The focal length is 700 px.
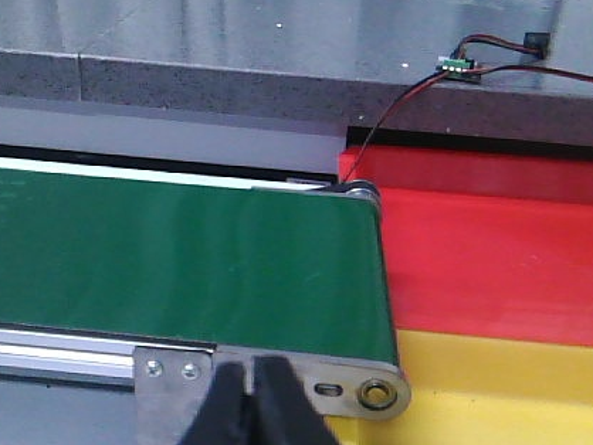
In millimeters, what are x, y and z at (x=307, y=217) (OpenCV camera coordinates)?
(6, -3, 396)

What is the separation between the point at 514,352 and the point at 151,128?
1.145ft

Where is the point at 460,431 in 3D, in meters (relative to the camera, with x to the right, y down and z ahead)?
(0.080, 0.103, 0.353)

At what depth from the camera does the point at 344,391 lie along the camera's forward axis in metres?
0.290

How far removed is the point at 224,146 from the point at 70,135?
0.441ft

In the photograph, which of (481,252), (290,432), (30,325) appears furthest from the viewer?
(481,252)

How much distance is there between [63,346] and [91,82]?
1.046 ft

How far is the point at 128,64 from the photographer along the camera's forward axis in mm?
546

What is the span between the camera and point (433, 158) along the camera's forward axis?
57.9 cm

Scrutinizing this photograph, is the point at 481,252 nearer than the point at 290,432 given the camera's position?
No

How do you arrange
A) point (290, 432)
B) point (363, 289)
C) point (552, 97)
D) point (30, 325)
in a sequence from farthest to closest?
1. point (552, 97)
2. point (363, 289)
3. point (30, 325)
4. point (290, 432)

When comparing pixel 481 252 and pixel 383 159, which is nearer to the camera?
pixel 481 252

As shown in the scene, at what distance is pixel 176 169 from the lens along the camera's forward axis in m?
0.604

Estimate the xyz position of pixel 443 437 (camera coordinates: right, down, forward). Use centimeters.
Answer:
(7.1, 10.5, 34.9)

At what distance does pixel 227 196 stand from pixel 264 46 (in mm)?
249

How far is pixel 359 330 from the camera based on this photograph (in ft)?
1.007

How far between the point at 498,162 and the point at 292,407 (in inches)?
20.32

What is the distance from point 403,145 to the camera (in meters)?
0.583

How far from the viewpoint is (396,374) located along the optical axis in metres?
0.287

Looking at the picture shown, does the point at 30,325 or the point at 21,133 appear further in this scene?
the point at 21,133

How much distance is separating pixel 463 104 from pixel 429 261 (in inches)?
5.29

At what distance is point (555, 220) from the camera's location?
0.564m

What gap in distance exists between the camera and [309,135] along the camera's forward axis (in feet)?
1.901
